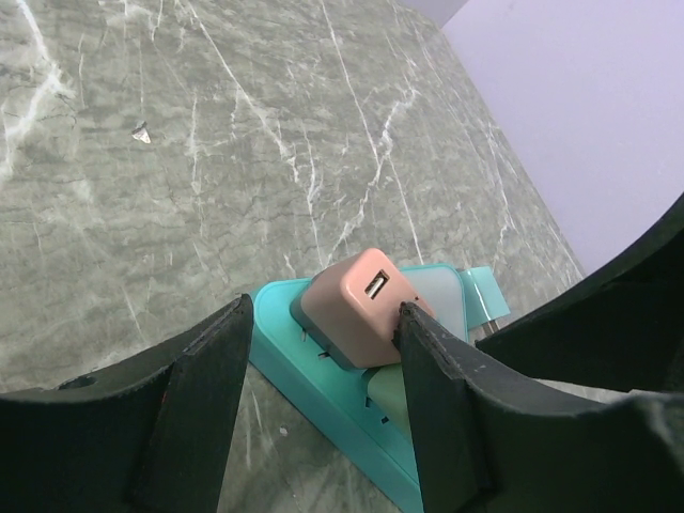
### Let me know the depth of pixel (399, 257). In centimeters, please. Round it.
The camera is separated from pixel (399, 257) by 31 centimeters.

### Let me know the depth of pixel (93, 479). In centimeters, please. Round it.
The camera is separated from pixel (93, 479) by 6 centimeters.

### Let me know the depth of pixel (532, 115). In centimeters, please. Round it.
The camera is separated from pixel (532, 115) by 66 centimeters.

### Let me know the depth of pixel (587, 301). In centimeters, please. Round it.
The camera is separated from pixel (587, 301) by 14 centimeters.

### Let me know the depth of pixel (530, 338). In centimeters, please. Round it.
The camera is separated from pixel (530, 338) by 16 centimeters.

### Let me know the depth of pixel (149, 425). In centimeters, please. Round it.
The camera is separated from pixel (149, 425) by 7 centimeters.

